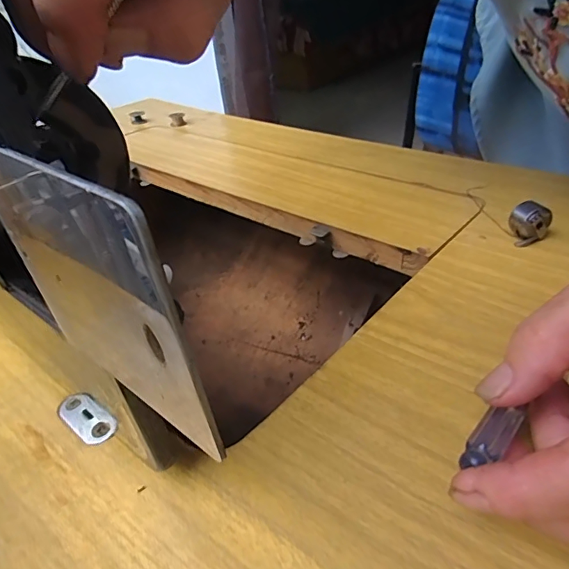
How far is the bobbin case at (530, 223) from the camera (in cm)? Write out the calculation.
Opposite edges: (527, 200), (527, 245)
Physical size: about 2.9 cm
Size in pixels = 245 - 200 = 45 px
Focal length: about 450 px
Depth = focal length * physical size / size in pixels = 450 * 2.9 / 45 = 29.0 cm
